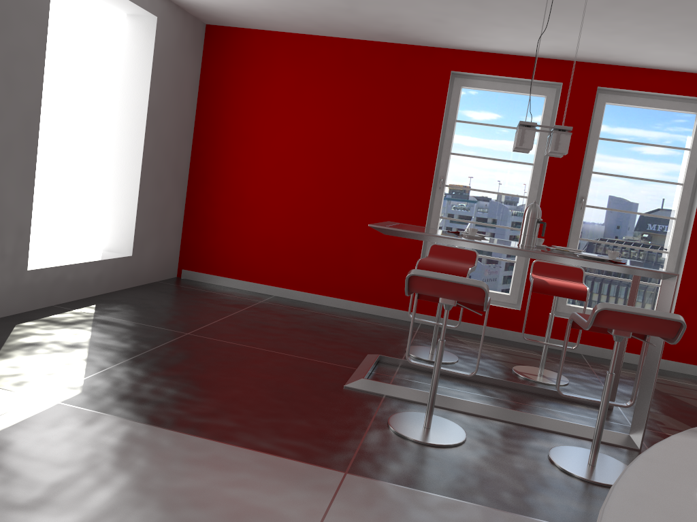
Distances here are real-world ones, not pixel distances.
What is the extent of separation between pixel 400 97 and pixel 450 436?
11.8 feet

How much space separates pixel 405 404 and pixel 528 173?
9.92 feet

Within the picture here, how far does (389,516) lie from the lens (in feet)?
7.46

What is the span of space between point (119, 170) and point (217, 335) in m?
2.03

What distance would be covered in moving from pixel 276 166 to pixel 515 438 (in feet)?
12.3

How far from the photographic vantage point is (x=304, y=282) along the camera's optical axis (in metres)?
6.09

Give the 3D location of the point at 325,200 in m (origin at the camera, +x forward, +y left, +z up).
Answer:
(5.97, 0.23, 0.60)

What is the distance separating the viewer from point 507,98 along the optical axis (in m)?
5.64

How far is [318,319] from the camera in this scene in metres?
5.39

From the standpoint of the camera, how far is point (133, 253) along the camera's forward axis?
548 cm

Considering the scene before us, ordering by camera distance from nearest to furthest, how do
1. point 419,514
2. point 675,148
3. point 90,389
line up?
1. point 419,514
2. point 90,389
3. point 675,148

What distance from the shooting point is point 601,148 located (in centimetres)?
551

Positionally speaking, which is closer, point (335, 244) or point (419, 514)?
point (419, 514)

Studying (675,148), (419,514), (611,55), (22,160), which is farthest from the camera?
(675,148)

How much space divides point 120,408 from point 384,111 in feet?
12.7

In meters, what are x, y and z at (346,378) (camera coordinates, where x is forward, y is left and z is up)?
(3.83, 0.01, -0.75)

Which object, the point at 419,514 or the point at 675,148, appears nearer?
the point at 419,514

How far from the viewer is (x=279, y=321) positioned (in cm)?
510

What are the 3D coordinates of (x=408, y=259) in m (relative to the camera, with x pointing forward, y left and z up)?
(5.84, -0.58, 0.02)

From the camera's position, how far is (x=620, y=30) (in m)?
4.37

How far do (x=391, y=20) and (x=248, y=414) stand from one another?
3.47 m

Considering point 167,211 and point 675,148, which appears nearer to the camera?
point 675,148

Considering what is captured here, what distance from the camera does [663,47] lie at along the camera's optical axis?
182 inches
